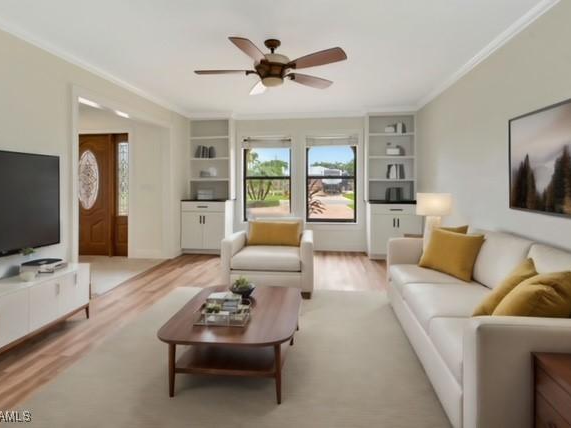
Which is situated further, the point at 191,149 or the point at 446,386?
the point at 191,149

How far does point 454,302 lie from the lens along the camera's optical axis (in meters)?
2.28

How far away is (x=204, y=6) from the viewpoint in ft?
8.59

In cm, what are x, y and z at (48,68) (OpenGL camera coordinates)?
(-224, 137, -328)

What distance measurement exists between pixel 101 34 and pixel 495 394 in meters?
3.78

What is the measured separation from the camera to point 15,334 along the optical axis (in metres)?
2.49

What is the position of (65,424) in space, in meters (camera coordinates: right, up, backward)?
(-1.13, -1.08, -1.78)

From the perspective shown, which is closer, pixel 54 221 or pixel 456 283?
pixel 456 283

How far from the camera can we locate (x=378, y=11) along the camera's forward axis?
270 centimetres

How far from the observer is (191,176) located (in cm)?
673

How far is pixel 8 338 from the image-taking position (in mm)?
2430

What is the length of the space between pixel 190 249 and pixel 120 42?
12.7ft

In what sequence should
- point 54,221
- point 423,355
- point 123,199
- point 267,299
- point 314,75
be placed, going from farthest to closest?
point 123,199, point 314,75, point 54,221, point 267,299, point 423,355

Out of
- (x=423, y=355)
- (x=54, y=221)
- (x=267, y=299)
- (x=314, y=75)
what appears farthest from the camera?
(x=314, y=75)

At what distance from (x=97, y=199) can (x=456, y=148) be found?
5.76m

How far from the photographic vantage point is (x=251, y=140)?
21.9 ft

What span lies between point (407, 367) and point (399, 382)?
21 cm

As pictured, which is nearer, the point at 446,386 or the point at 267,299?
the point at 446,386

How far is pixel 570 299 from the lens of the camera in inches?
63.2

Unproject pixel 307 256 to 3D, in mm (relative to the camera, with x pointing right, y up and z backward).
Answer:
(236, -456, -3771)

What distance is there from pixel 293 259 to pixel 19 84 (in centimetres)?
298

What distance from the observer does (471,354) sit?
1.48 metres

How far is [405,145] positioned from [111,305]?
17.2ft
